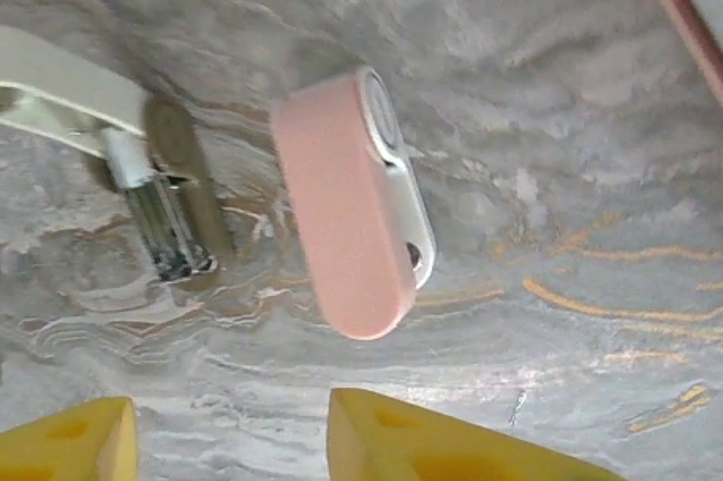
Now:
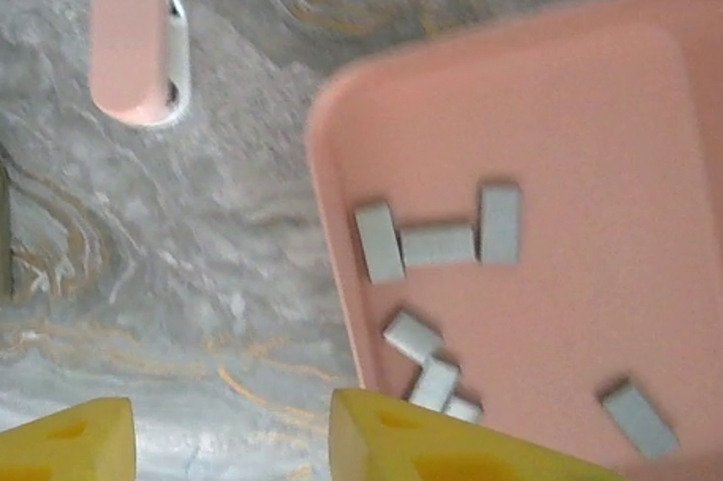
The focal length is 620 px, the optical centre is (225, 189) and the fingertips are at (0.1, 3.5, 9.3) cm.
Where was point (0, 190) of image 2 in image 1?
[185, 132]
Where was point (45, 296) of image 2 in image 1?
[272, 243]
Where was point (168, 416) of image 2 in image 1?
[468, 355]
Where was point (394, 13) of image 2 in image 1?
out of view
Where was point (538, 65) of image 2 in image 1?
out of view
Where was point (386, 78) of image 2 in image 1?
out of view
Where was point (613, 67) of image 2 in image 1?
out of view
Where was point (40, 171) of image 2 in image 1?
[222, 96]
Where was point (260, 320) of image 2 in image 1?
[566, 199]
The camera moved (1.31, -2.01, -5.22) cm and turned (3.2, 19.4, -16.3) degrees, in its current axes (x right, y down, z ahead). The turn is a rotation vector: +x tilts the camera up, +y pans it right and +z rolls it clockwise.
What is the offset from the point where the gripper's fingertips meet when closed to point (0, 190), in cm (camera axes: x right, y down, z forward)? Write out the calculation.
Match in image 1: (185, 132)
Lens distortion: small
With the camera's turn undone = (185, 132) rotated by (-3.2, -19.4, 16.3) degrees = (-21, 122)
Disparity in y = 122 - 190 = -68 px
Pixels from centre = 122 - 189 = -67 px
Depth = (focal length × move down - pixels from centre × move ahead) / disparity = (620 × (-2.01) - (-67) × (-5.22)) / (-68) = (-1246.2 - 349.74) / (-68) = -1595.94 / (-68) = 23.5 cm
Right of the camera = (x - centre x) × depth / focal length = (0 - 225) × 23.5 / 620 = -8.5 cm
Down from the camera = (y - centre y) × depth / focal length = (190 - 189) × 23.5 / 620 = 0.0 cm
From the fingertips = (right, down, depth) - fingertips = (-8.5, 0.0, 23.5) - (0.1, 3.5, 9.3) = (-8.6, -3.5, 14.2) cm
Between the fingers? no
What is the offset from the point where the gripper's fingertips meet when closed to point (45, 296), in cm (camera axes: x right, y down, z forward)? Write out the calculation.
Match in image 1: (272, 243)
Lens distortion: small
With the camera's turn undone = (272, 243) rotated by (-3.2, -19.4, 16.3) degrees = (37, 261)
Disparity in y = 261 - 296 = -35 px
Pixels from centre = 261 - 189 = 72 px
Depth = (focal length × move down - pixels from centre × move ahead) / disparity = (620 × (-2.01) - 72 × (-5.22)) / (-35) = (-1246.2 - (-375.84)) / (-35) = -870.36 / (-35) = 24.9 cm
Right of the camera = (x - centre x) × depth / focal length = (45 - 225) × 24.9 / 620 = -7.2 cm
Down from the camera = (y - centre y) × depth / focal length = (296 - 189) × 24.9 / 620 = 4.3 cm
From the fingertips = (right, down, depth) - fingertips = (-7.2, 4.3, 24.9) - (0.1, 3.5, 9.3) = (-7.3, 0.8, 15.6) cm
Between the fingers? no
